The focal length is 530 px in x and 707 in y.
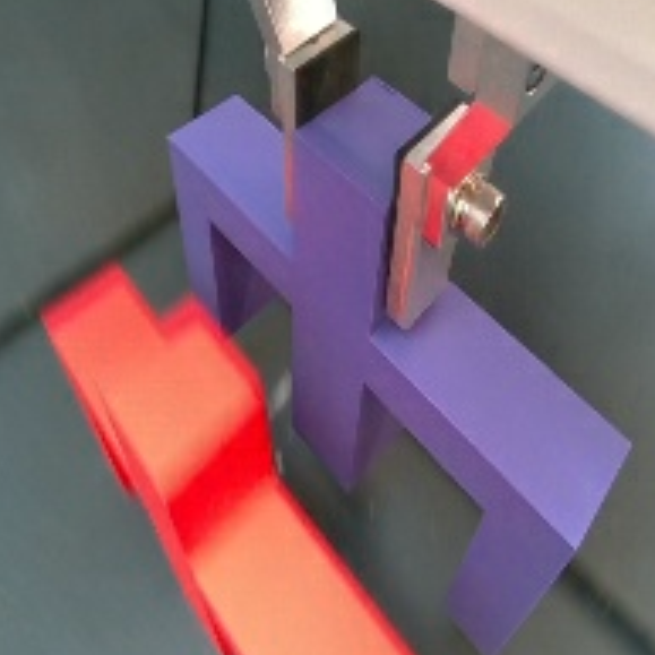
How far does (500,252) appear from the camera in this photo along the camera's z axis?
0.226 metres

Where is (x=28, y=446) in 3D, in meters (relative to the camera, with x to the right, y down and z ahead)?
(-0.137, 0.041, 0.241)

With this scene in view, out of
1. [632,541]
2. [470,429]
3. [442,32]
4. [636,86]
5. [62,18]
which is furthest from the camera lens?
[62,18]

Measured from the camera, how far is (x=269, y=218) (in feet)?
0.554

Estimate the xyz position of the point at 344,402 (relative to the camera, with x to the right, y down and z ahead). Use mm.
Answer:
(6, 18, 173)

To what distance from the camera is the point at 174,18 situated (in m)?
0.319

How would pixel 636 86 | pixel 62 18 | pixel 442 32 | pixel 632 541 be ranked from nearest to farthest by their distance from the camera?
1. pixel 636 86
2. pixel 632 541
3. pixel 442 32
4. pixel 62 18

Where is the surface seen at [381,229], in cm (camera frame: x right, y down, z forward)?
(1.3, -1.7, 12.4)

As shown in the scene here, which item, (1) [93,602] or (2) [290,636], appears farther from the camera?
(1) [93,602]

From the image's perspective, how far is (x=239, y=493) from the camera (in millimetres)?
144

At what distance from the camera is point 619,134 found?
207mm

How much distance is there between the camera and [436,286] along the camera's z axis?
141 mm

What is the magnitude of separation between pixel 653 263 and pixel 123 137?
0.266m

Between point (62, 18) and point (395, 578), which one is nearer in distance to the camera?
point (395, 578)

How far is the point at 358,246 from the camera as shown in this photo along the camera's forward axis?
0.436 feet

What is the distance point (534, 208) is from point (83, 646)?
22.0 centimetres

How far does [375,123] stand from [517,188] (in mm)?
111

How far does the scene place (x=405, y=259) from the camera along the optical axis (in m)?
0.125

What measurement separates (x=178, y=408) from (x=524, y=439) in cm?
8.6

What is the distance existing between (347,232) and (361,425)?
0.060 meters

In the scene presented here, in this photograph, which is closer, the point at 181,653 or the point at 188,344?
the point at 188,344

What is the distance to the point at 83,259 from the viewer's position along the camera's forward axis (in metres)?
0.289

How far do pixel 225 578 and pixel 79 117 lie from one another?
0.745 feet
